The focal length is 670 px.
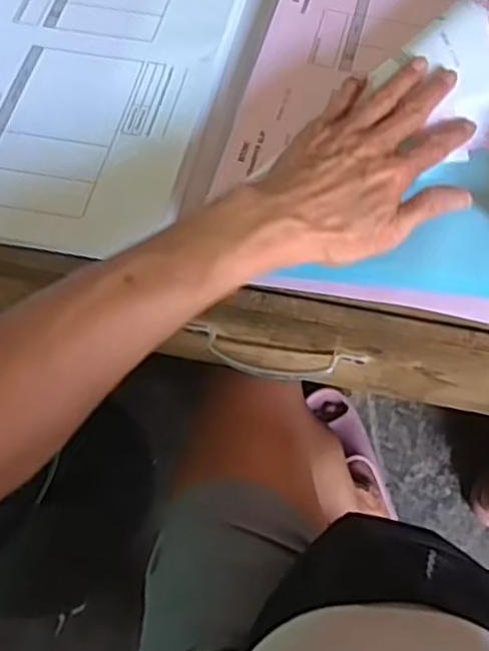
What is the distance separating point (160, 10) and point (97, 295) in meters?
0.314

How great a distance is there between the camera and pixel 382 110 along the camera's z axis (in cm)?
44.0

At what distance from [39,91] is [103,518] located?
0.899 metres

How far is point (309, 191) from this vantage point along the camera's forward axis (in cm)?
41.2

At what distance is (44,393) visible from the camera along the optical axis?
35.8cm

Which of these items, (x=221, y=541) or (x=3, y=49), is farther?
(x=221, y=541)

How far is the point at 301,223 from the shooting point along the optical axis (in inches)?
15.86

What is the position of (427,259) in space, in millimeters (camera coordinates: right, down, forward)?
(129, -47, 459)

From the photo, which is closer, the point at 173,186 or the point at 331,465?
the point at 173,186

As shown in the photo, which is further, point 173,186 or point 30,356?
point 173,186

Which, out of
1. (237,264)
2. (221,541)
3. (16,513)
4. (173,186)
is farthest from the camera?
(16,513)

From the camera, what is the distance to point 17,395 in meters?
0.351

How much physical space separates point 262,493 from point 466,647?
0.937 ft

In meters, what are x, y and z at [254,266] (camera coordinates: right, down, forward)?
(0.007, -0.037, 0.405)

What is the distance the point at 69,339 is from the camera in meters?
0.363

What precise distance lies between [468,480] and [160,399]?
1.846 ft

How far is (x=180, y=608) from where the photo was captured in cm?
66.2

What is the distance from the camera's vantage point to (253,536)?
66.0 cm

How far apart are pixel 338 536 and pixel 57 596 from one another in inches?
32.86

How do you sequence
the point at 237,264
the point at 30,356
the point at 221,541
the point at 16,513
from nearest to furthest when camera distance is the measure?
1. the point at 30,356
2. the point at 237,264
3. the point at 221,541
4. the point at 16,513

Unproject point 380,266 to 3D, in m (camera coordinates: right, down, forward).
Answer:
(0.096, -0.042, 0.462)

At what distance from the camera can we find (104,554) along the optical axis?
1.288m

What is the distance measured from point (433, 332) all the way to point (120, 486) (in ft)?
2.852
